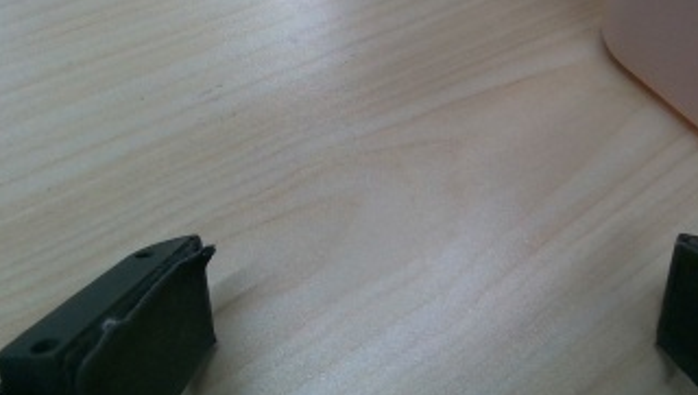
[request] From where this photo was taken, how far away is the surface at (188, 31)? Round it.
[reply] That's 0.14m.
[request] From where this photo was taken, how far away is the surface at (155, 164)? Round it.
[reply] That's 0.12m.
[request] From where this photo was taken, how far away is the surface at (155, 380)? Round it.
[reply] That's 0.07m.
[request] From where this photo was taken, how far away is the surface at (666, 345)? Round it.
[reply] That's 0.09m.
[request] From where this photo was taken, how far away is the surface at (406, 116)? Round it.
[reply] That's 0.12m.
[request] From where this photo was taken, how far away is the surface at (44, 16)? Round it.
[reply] That's 0.15m.
